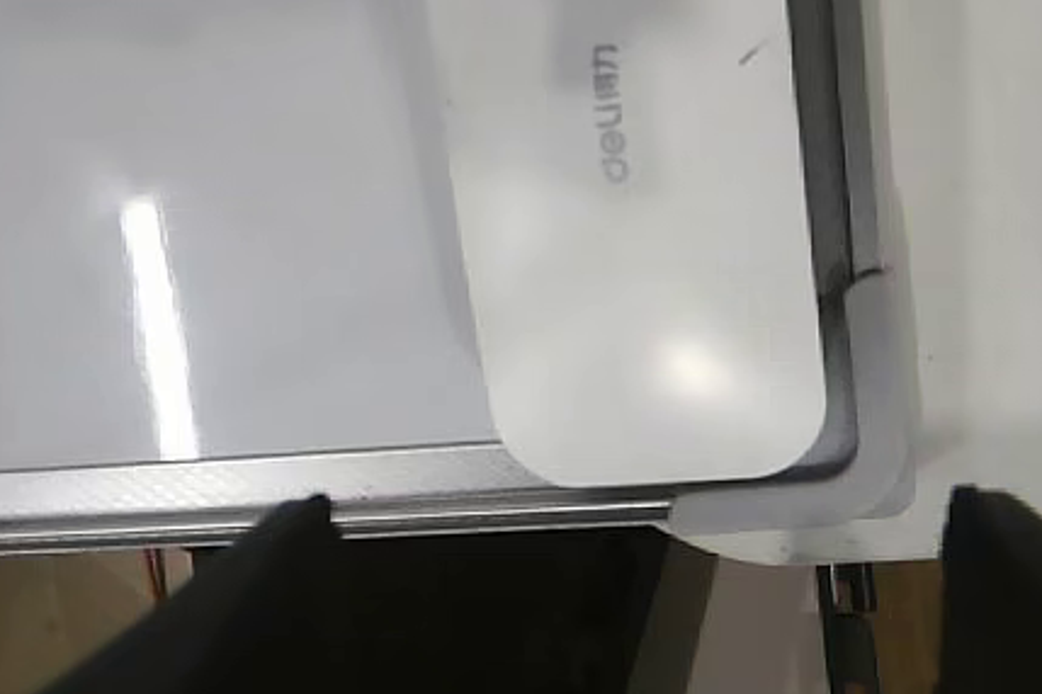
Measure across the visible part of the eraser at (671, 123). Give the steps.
Actual size ≈ 6.0 cm
Endpoints: (446, 144), (797, 112)
Apparent size = √((797 - 446)² + (144 - 112)²) = 352 px
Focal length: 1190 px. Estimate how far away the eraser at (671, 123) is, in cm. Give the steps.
Distance from the camera = focal length × actual size / apparent size = 1190 × 6.0 / 352 = 20.3 cm
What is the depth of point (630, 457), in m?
0.212
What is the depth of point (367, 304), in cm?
24.6
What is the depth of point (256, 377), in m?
0.253
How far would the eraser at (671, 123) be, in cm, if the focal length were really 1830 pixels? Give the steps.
Distance from the camera = focal length × actual size / apparent size = 1830 × 6.0 / 352 = 31.2 cm
